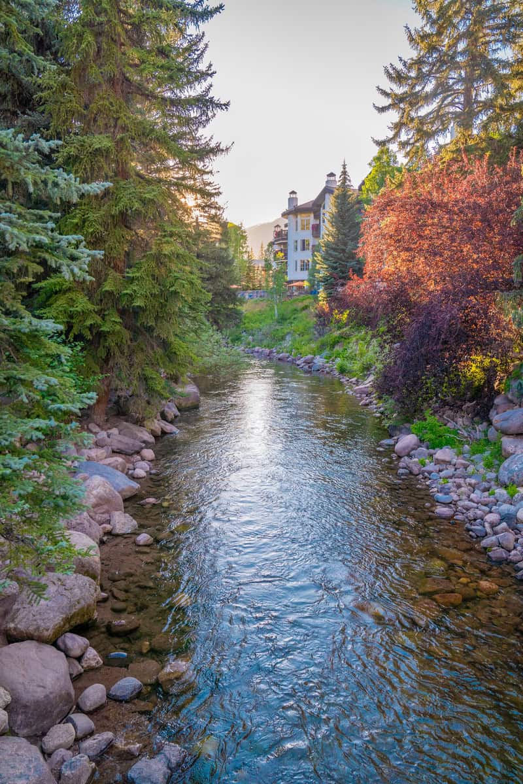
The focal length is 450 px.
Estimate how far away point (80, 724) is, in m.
4.051
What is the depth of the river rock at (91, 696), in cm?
434.0
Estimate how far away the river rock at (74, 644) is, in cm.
489.5
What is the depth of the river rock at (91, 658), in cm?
487.9
